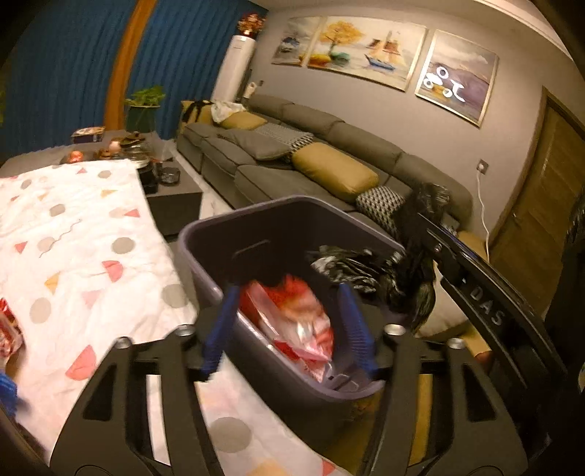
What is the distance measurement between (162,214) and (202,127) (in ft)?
5.004

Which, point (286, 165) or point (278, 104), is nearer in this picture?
point (286, 165)

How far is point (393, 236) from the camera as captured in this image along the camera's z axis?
1.178 m

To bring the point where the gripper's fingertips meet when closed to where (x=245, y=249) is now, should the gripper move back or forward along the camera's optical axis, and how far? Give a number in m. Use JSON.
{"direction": "forward", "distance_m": 0.170}

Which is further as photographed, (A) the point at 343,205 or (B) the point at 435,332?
(A) the point at 343,205

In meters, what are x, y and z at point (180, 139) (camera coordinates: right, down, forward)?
(-1.243, -1.055, 2.146)

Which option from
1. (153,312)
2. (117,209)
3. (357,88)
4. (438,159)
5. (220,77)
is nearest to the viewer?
(153,312)

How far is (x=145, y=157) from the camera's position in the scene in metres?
0.689

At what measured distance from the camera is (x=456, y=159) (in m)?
1.251

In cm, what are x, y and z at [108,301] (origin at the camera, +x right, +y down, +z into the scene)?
(-16.9, 6.4, 14.7)

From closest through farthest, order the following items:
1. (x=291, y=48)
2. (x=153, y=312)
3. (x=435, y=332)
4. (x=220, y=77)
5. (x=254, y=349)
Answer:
(x=254, y=349)
(x=153, y=312)
(x=435, y=332)
(x=291, y=48)
(x=220, y=77)

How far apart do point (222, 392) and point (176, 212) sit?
86.8cm

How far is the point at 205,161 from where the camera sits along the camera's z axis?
5.666 feet

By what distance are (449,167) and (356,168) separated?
0.751m

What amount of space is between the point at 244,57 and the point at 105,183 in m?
3.031

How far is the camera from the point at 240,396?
0.135 metres

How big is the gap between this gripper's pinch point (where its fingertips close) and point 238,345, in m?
0.067

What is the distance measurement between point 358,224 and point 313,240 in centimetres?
7.9

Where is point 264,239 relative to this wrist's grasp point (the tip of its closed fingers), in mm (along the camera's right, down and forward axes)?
(-38, -26, 192)

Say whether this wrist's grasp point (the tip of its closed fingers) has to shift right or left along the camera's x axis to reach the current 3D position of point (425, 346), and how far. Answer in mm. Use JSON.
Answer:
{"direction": "right", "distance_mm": 52}

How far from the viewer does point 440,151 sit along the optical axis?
1329mm

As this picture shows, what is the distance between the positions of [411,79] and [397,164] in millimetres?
825

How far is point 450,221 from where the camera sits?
4.024 ft

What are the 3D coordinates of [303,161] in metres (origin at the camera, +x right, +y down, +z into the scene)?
(0.097, -0.533, 1.609)

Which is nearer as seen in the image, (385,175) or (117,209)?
(117,209)

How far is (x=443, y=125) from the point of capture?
1.261m

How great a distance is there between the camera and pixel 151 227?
25.3cm
